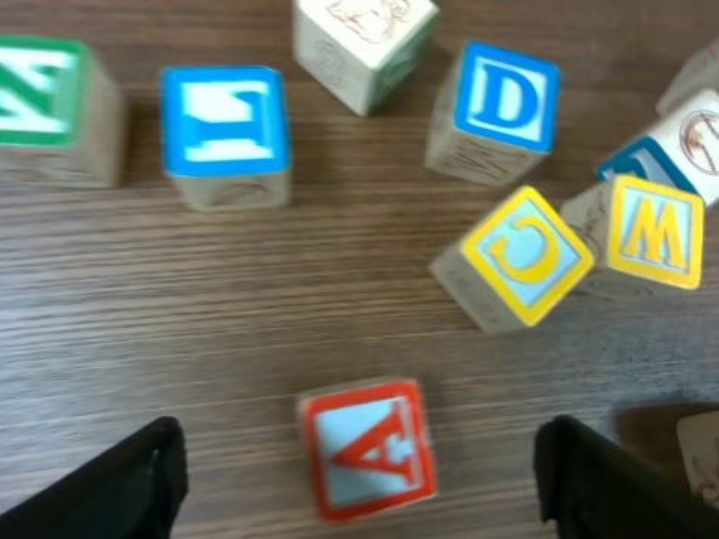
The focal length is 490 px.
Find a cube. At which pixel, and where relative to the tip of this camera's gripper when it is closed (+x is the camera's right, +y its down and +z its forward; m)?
(369, 446), offset (0.001, 0.010, 0.025)

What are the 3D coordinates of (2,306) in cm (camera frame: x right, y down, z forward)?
(-10.6, 1.1, 14.5)

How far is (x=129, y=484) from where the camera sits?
0.07 metres

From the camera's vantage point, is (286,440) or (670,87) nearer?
(286,440)

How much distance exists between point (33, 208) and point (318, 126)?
9.3cm

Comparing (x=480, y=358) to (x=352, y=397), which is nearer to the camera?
(x=352, y=397)

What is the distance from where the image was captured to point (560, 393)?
161mm

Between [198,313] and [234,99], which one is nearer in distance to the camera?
[234,99]

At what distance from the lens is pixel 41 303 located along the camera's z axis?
0.15m

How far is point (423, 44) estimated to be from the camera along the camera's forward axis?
158 mm

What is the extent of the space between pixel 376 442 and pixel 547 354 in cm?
7.5

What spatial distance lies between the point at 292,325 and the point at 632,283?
10.5 centimetres

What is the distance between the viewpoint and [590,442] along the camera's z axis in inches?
3.10

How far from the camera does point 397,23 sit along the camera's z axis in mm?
142

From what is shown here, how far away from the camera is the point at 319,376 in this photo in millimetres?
153

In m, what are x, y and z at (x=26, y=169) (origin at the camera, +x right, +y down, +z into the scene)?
(-0.096, -0.029, 0.141)

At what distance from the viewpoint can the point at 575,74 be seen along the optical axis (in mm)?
186

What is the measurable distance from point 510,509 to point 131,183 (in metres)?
0.16
